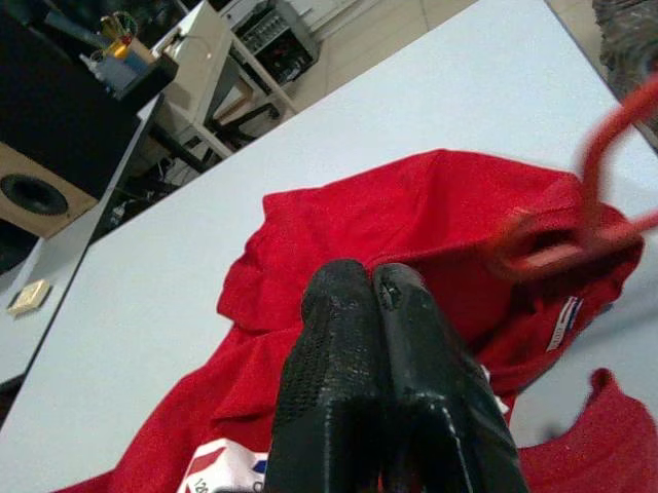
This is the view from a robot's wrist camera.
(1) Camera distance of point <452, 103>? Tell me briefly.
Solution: In camera coordinates, point <452, 103> has a depth of 0.347 m.
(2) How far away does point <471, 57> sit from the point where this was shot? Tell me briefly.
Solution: The z-distance from the camera to point <471, 57> is 0.366 m.
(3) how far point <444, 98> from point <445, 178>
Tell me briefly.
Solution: A string stretched from point <444, 98> to point <445, 178> would measure 0.115 m.
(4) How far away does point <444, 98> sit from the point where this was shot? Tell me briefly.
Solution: The distance between the lens and point <444, 98> is 0.358 m.
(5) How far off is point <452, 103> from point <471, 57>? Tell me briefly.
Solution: Going straight from point <471, 57> to point <452, 103> covers 0.056 m.
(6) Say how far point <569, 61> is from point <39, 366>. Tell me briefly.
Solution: Taking depth into account, point <569, 61> and point <39, 366> are 0.721 m apart.
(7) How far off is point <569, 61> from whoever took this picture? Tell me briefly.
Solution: The camera sees point <569, 61> at a depth of 0.294 m.
